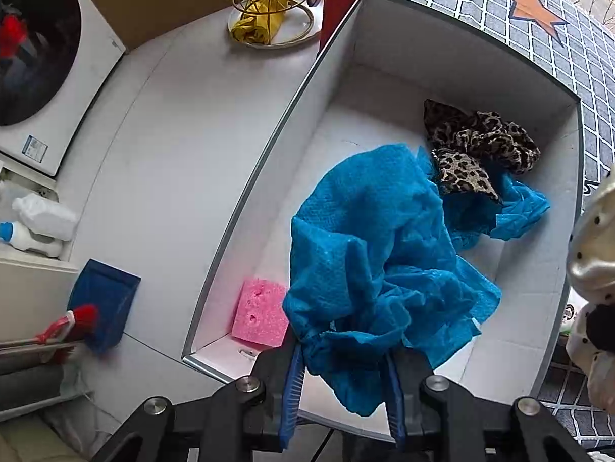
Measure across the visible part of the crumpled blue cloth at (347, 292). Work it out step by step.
Physical size ~ 5.9 cm
Opposite edges: (290, 325), (449, 235)
Size in the image = sqrt((449 - 290)**2 + (325 - 235)**2) = 183 px
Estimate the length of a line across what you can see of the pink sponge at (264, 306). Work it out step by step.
Physical size ~ 4.7 cm
Opposite edges: (254, 344), (271, 281)
Size in the image = sqrt((271 - 254)**2 + (344 - 281)**2) = 65 px
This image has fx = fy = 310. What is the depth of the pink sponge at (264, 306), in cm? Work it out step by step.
Distance from the camera = focal length * physical size / size in the image = 310 * 4.7 / 65 = 22.4 cm
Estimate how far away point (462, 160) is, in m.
0.212
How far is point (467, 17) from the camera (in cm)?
29.5
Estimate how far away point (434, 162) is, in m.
0.233
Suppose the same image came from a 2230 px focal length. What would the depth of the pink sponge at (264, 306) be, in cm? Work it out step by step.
Distance from the camera = focal length * physical size / size in the image = 2230 * 4.7 / 65 = 161.2 cm
